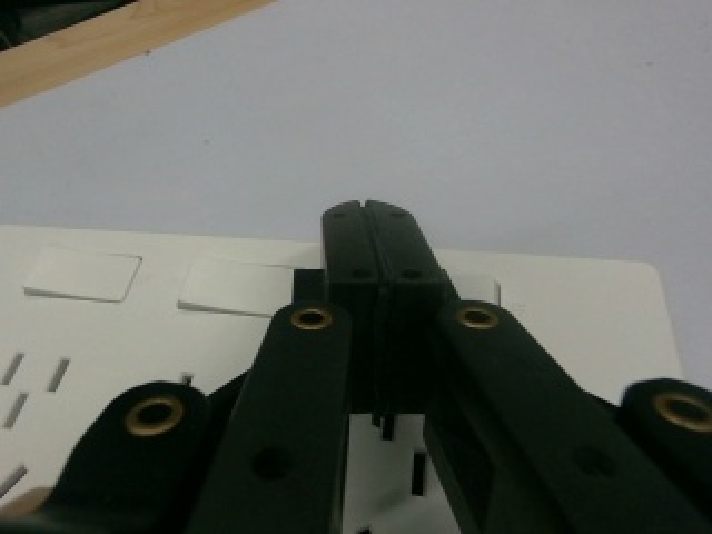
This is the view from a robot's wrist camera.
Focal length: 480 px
The point at column 34, row 294 is how far from the camera?
(A) 0.079 m
(B) 0.116 m
(C) 0.169 m
-> (B)
What's the range from the camera to the point at column 526, row 34?
(A) 0.064 m
(B) 0.112 m
(C) 0.195 m
-> (C)
what is distance of the point at column 508, row 161 to the camera
(A) 0.158 m
(B) 0.281 m
(C) 0.089 m
-> (A)
Can you tell if the point at column 323, row 221 is closer to the camera than the point at column 470, row 50?
(A) No
(B) Yes
-> (B)
